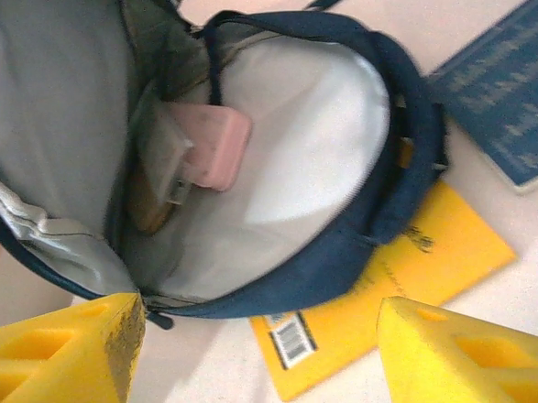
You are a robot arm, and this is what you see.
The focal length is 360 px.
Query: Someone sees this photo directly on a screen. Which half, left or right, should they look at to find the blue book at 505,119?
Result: right
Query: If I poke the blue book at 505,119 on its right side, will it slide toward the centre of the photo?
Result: yes
